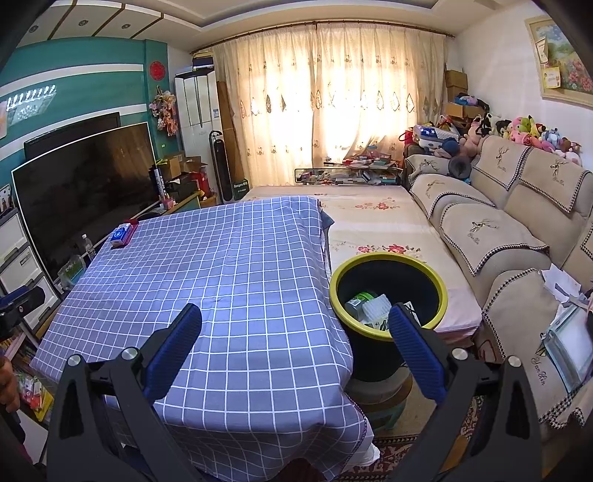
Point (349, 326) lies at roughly 33 centimetres from the camera.
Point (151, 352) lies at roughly 7 centimetres from the camera.
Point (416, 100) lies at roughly 210 centimetres from the camera.
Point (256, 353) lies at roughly 25 centimetres from the camera.
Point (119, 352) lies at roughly 24 centimetres from the camera.
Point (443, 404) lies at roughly 4 centimetres from the camera.
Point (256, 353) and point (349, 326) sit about 16 centimetres from each other.
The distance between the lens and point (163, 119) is 192 centimetres.
